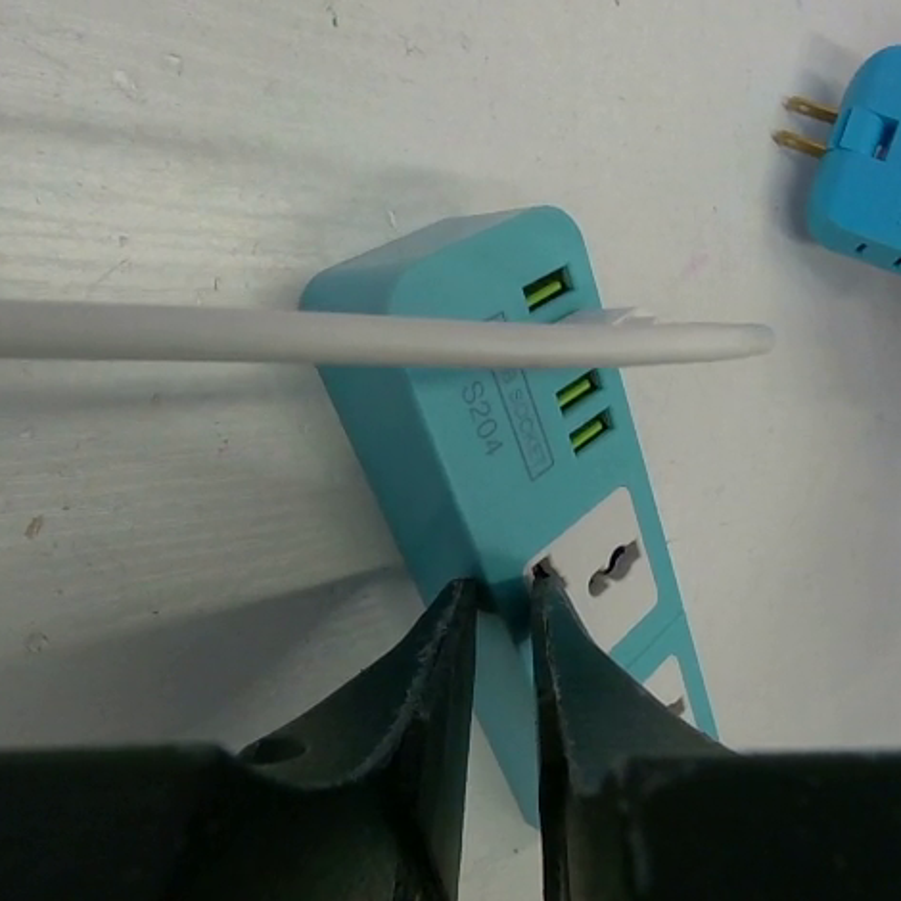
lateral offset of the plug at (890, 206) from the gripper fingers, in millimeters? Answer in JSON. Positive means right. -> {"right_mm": 118}
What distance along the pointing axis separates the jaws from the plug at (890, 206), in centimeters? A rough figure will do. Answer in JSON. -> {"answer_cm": 14}
